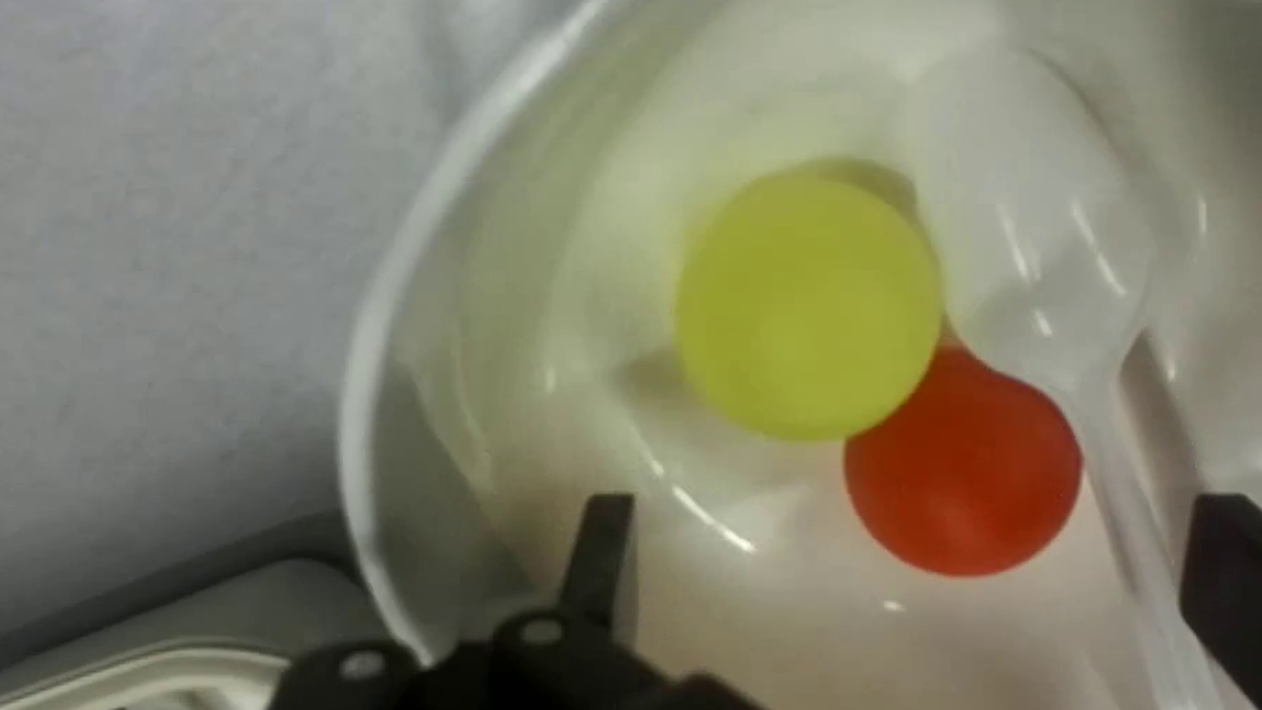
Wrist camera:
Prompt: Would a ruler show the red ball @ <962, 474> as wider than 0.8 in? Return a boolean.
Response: True

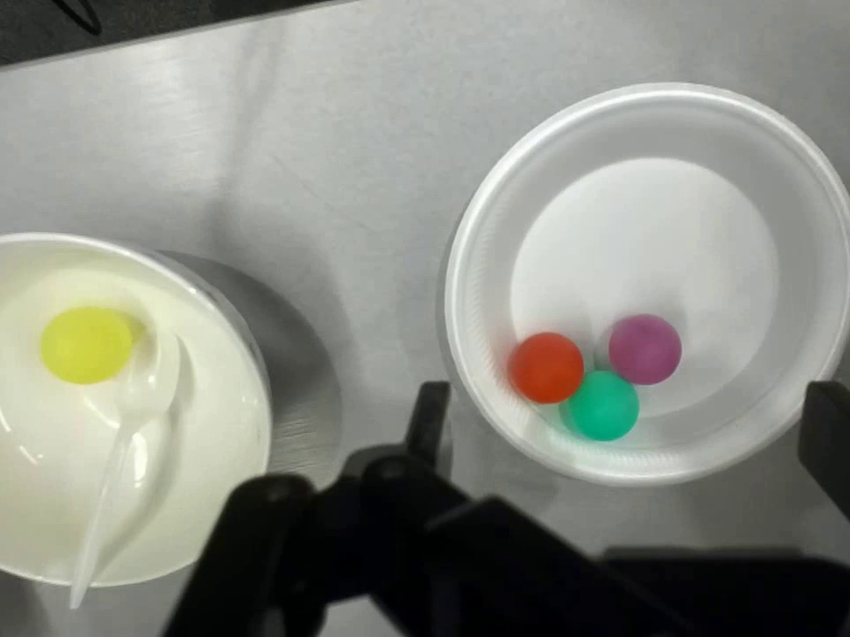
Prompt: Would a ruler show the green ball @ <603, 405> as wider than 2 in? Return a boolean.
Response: False

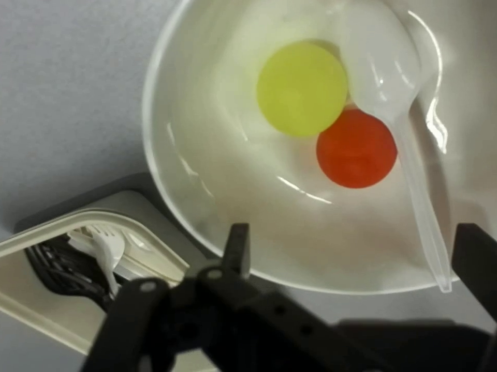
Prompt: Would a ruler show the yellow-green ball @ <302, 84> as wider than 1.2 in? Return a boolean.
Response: True

